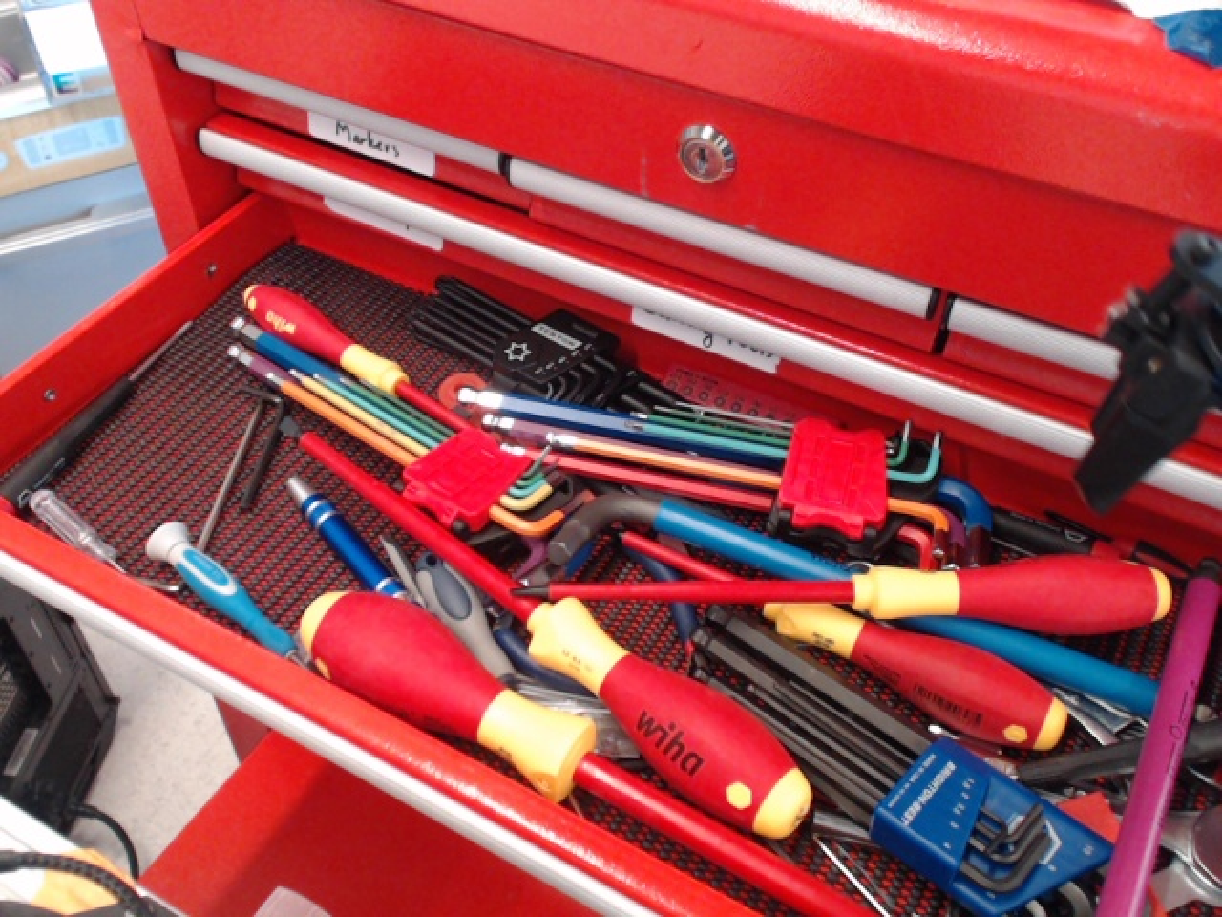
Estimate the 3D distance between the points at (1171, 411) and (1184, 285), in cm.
2.7
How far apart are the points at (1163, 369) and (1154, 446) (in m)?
0.022
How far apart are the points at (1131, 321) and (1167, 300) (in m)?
0.008
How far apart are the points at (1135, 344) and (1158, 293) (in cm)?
1.3
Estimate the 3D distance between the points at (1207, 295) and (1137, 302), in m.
0.018
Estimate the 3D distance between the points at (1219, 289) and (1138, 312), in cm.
1.9
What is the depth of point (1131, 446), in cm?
26.2
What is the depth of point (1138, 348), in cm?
25.5
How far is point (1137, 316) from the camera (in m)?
0.251
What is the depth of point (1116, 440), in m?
0.263
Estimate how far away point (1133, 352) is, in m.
0.256
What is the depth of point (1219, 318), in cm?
24.6
